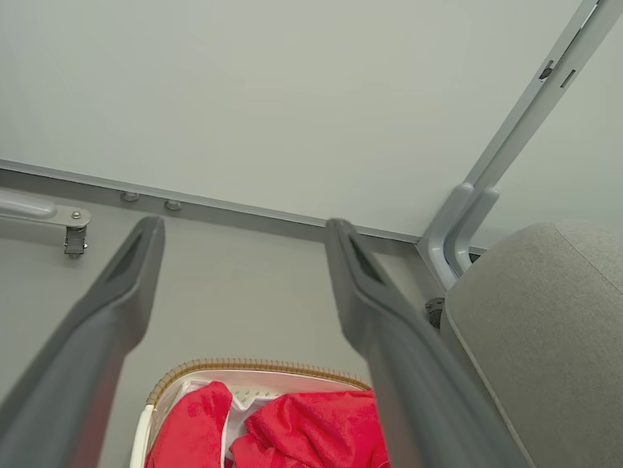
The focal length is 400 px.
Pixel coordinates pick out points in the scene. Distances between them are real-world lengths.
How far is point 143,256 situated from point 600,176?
45.78 inches

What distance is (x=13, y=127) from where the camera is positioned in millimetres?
681

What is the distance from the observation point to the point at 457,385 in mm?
73

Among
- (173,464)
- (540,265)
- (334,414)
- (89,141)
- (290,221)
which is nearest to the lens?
(173,464)

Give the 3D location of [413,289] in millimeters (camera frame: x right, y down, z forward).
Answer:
(232, 129, 977)

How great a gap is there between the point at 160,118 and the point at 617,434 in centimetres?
80.8

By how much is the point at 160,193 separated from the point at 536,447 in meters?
0.77

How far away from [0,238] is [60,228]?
0.11 m

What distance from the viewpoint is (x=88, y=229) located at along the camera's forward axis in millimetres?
775

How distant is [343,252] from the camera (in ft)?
0.34

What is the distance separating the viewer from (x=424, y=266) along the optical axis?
42.46 inches

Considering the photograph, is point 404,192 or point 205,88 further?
point 404,192

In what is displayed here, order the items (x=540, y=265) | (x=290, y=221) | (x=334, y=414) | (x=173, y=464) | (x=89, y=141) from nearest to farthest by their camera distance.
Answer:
(x=173, y=464) < (x=334, y=414) < (x=540, y=265) < (x=89, y=141) < (x=290, y=221)

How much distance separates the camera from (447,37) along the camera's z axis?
75.1 cm

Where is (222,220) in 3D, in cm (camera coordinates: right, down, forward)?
(-21.2, -3.2, 94.7)

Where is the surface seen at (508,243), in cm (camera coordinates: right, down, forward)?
(31.9, 1.5, 71.7)

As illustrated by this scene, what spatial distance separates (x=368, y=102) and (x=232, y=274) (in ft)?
1.43

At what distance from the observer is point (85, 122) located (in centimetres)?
70.6

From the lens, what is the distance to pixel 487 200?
991 mm

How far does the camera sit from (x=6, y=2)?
559 mm

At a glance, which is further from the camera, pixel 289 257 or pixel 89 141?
pixel 289 257

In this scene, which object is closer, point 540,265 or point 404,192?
point 540,265

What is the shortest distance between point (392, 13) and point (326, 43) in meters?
0.12
